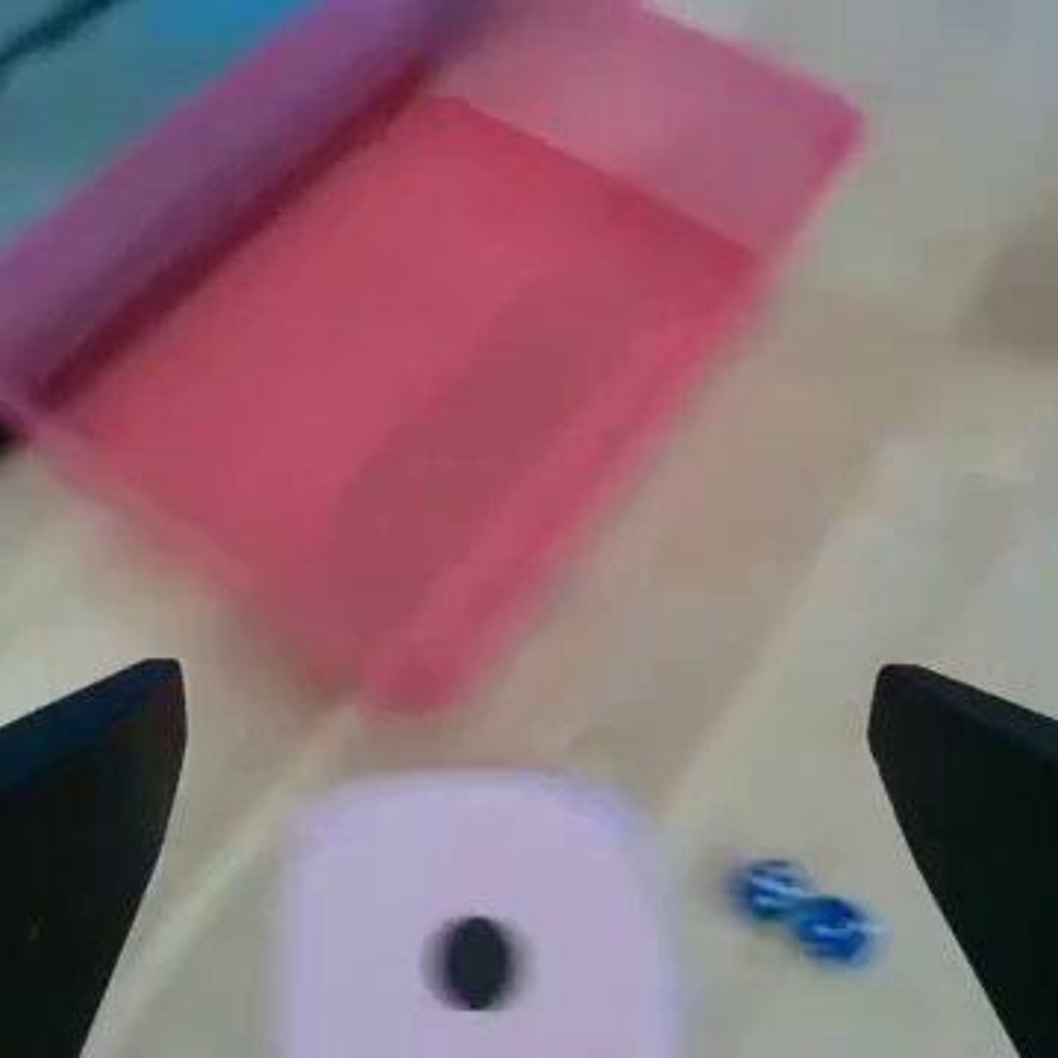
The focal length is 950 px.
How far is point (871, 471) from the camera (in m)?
0.324
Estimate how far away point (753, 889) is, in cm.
25.9
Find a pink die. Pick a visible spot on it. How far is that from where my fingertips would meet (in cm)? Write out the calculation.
Where the fingertips would meet: at (519, 703), depth: about 11.0 cm
Pink die: at (471, 915), depth: about 17.7 cm
Ahead = object depth - fingertip depth = 17.7 - 11.0 = 6.7 cm
Right of the fingertips: about -0.3 cm
Down from the fingertips: about 5.2 cm
Total distance = sqrt(ahead^2 + right^2 + down^2) = sqrt(6.7^2 + (-0.3)^2 + 5.2^2) = 8.5 cm
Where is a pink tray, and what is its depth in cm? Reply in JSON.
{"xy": [354, 324], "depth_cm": 34.7}
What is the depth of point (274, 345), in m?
0.341
